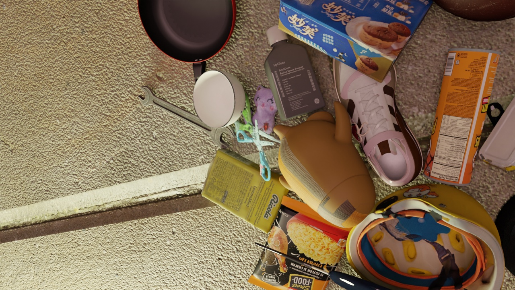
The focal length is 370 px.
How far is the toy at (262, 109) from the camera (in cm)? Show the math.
Edges: (268, 88), (262, 131)
Physical size parallel to the image plane ≈ 8.9 cm
Size in the image = √((268 - 262)² + (131 - 88)²) = 43 px
Distance from the camera = focal length × physical size / size in the image = 370 × 8.9 / 43 = 76.6 cm
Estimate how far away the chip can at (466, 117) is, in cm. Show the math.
Edges: (476, 49), (444, 183)
Physical size parallel to the image plane ≈ 22.9 cm
Size in the image = √((476 - 444)² + (183 - 49)²) = 138 px
Distance from the camera = focal length × physical size / size in the image = 370 × 22.9 / 138 = 61.4 cm
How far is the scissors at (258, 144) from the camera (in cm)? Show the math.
Edges: (234, 123), (271, 178)
Physical size parallel to the image plane ≈ 13.0 cm
Size in the image = √((271 - 234)² + (178 - 123)²) = 66 px
Distance from the camera = focal length × physical size / size in the image = 370 × 13.0 / 66 = 72.9 cm
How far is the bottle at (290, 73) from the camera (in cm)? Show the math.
Edges: (276, 25), (304, 114)
Physical size parallel to the image plane ≈ 17.8 cm
Size in the image = √((304 - 276)² + (114 - 25)²) = 93 px
Distance from the camera = focal length × physical size / size in the image = 370 × 17.8 / 93 = 70.8 cm
